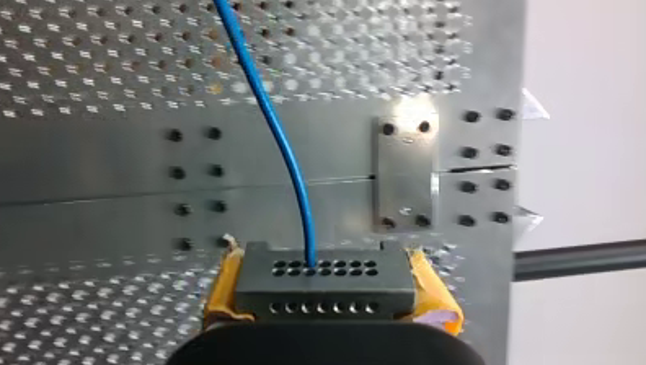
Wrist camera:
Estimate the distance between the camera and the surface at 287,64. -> roughly 387 mm
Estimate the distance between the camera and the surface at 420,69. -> roughly 401 mm
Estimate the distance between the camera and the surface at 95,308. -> roughly 401 mm
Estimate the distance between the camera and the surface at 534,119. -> roughly 447 mm
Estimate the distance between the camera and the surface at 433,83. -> roughly 405 mm
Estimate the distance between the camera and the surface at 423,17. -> roughly 394 mm
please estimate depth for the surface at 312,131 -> roughly 399 mm
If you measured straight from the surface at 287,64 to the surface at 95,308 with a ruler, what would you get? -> roughly 254 mm
